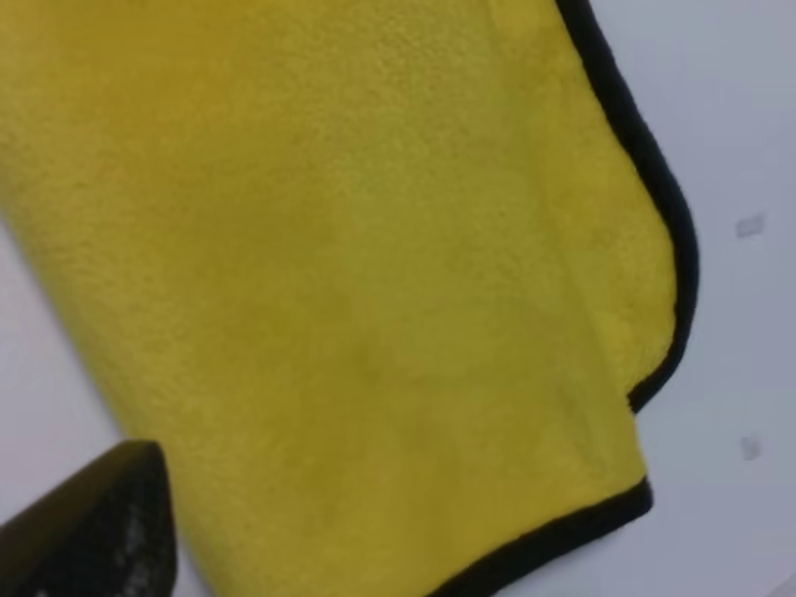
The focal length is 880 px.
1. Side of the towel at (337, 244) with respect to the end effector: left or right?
Left.
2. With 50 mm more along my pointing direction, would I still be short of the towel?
Yes.
